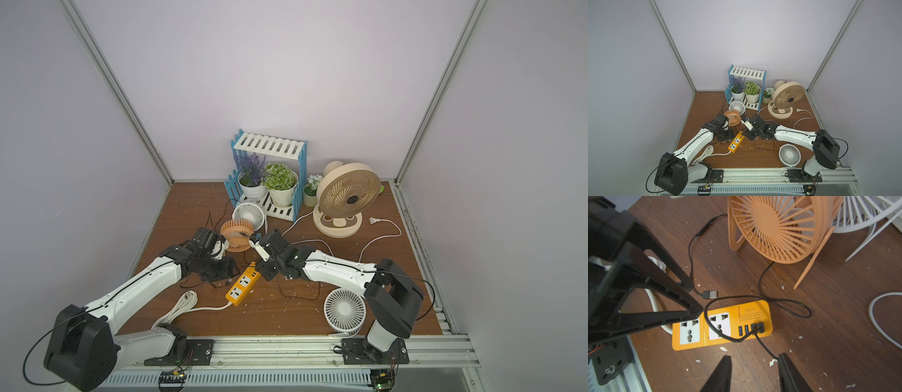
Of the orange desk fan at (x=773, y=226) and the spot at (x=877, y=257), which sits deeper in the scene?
the spot at (x=877, y=257)
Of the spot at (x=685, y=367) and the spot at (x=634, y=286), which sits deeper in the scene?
the spot at (x=685, y=367)
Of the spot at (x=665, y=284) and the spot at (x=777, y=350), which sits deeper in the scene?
the spot at (x=777, y=350)
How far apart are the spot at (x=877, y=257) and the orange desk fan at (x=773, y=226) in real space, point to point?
roughly 0.177 m
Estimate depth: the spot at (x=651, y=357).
roughly 0.227 m
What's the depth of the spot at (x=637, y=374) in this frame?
roughly 0.226 m
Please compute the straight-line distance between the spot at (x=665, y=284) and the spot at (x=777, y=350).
roughly 0.167 m
